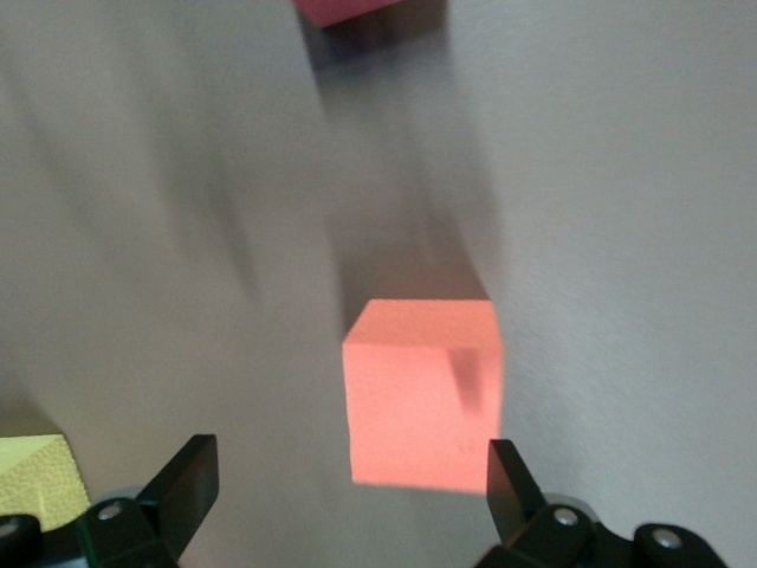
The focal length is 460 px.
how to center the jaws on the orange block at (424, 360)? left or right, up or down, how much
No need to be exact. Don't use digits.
Right three centimetres; up three centimetres.
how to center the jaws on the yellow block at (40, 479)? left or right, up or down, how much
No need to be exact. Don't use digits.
Left nineteen centimetres; down six centimetres.
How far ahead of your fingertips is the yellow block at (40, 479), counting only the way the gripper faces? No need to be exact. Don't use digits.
Ten centimetres.
